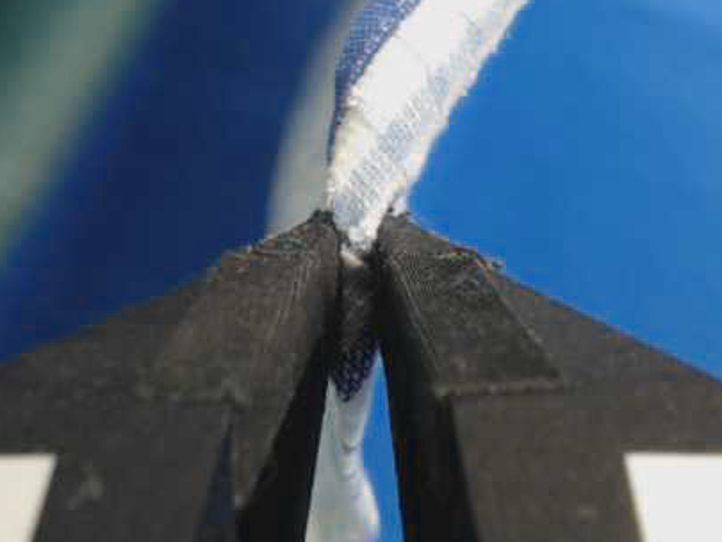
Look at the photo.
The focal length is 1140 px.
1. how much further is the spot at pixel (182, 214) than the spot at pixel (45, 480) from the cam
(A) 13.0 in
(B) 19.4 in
(A) 13.0 in
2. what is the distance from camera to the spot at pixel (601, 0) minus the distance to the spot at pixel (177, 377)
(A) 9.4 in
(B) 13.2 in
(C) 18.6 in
(B) 13.2 in
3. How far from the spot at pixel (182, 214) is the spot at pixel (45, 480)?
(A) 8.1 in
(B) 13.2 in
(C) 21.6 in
(B) 13.2 in
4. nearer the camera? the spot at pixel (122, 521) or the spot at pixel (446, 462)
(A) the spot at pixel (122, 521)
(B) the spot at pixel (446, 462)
(A) the spot at pixel (122, 521)
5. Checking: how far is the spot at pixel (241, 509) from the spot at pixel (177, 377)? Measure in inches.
0.5 in.
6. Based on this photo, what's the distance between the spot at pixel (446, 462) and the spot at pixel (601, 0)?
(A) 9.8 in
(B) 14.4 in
(B) 14.4 in
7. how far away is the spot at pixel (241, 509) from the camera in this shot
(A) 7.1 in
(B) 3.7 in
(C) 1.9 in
(B) 3.7 in
